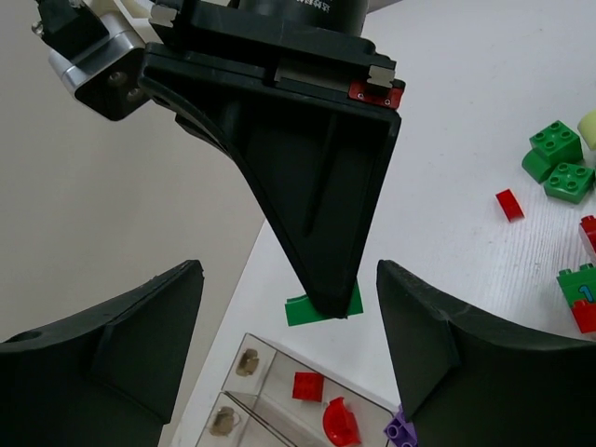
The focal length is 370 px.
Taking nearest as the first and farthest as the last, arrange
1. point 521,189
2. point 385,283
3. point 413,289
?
point 413,289, point 385,283, point 521,189

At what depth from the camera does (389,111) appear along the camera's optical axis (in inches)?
5.20

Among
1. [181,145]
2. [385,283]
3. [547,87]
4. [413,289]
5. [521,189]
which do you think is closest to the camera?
[413,289]

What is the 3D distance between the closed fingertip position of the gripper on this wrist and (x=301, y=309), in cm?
2.0

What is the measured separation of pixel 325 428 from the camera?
16.03 inches

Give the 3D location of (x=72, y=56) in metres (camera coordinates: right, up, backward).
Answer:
(-0.101, 0.076, -0.159)

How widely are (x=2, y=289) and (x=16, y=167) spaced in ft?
0.444

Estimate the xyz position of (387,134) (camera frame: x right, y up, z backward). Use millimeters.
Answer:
(32, 34, -132)

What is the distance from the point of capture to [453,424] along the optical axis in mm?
76

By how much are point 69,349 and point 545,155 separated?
433 mm

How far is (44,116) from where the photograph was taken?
0.408 m

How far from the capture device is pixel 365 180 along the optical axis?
0.143 metres

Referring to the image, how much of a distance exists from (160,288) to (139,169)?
43.3cm

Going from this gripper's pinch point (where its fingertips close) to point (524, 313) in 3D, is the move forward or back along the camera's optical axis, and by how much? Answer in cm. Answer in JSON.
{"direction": "forward", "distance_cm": 20.0}

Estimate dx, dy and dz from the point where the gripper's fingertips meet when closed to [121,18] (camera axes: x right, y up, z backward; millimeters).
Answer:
(-73, 109, -10)

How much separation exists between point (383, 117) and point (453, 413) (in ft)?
0.315

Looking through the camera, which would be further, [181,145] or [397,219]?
[181,145]

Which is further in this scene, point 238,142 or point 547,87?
point 547,87

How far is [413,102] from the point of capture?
1.852 feet

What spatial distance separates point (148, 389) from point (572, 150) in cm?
42.6

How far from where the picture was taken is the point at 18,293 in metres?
0.409

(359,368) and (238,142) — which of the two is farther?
(359,368)

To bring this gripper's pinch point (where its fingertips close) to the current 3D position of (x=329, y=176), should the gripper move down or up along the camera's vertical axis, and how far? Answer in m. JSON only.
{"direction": "up", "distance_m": 0.037}

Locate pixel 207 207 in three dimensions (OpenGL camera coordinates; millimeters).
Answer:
(-148, 34, -575)

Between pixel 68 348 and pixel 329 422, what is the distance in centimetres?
39.7

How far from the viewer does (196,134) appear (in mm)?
180

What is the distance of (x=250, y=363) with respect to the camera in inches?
19.37
